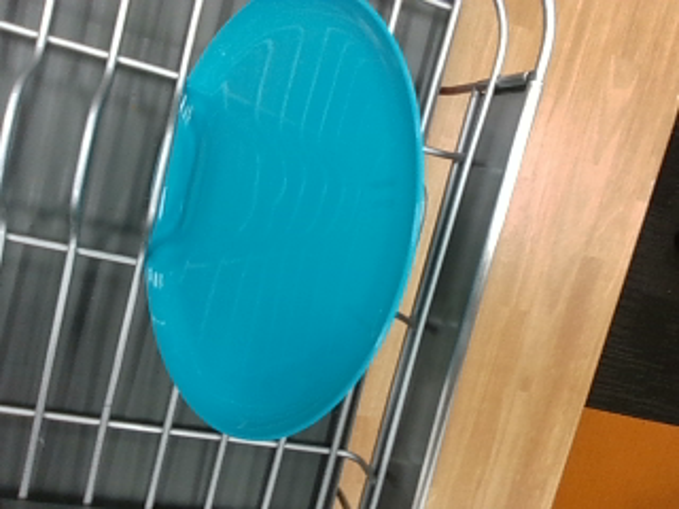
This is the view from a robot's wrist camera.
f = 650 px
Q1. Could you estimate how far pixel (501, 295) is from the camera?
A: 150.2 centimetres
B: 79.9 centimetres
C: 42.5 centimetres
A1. C

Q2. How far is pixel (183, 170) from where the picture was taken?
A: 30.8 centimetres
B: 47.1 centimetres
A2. A

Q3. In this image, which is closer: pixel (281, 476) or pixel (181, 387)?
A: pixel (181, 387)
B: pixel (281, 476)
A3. A

